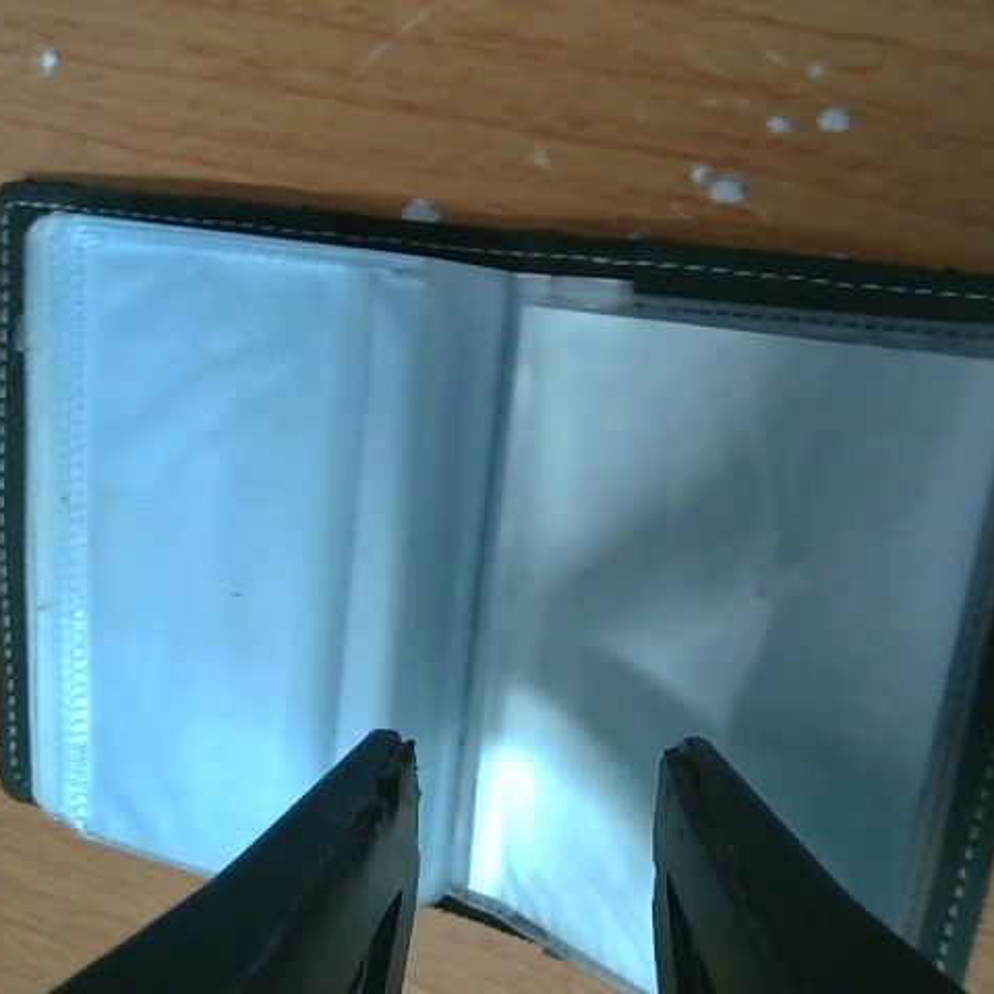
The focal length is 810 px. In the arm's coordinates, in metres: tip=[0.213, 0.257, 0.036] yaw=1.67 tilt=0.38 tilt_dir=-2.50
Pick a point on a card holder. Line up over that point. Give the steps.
Card holder: pixel (549, 506)
Where the gripper would land: (570, 711)
Error right in the image: about -0.002 m
Error up in the image: about 0.028 m
Image right, in the arm's axes = (cos(yaw), sin(yaw)) = (cos(1.67), sin(1.67)) = (-0.099, 0.995)
Image up, in the arm's axes = (-sin(yaw), cos(yaw)) = (-0.995, -0.099)
Move = error right * image right + error up * image up = -0.002 * (-0.099, 0.995) + 0.028 * (-0.995, -0.099) = (-0.028, -0.005) m
New position = tip + move = (0.213, 0.257) + (-0.028, -0.005) = (0.185, 0.252) m
Distance to move = sqrt((-0.028)^2 + (-0.005)^2) = 0.028 m
Lined up already (within 0.02 m)? 0.028 >= 0.02, so no
